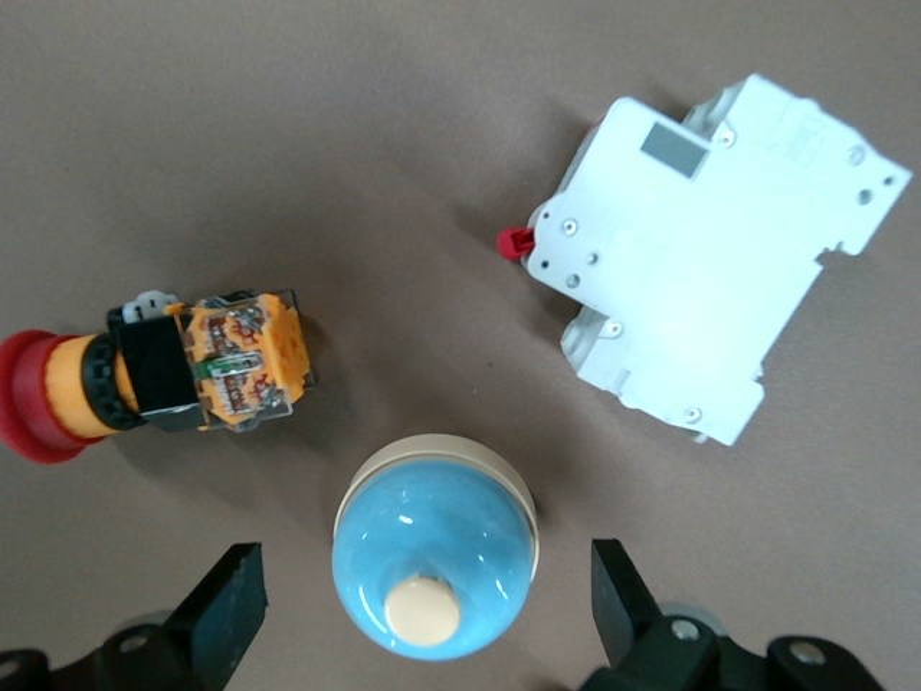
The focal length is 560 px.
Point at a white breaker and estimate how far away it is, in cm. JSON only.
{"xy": [685, 231], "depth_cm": 12.6}
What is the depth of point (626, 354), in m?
0.132
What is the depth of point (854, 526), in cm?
17.4
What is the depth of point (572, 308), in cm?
16.5
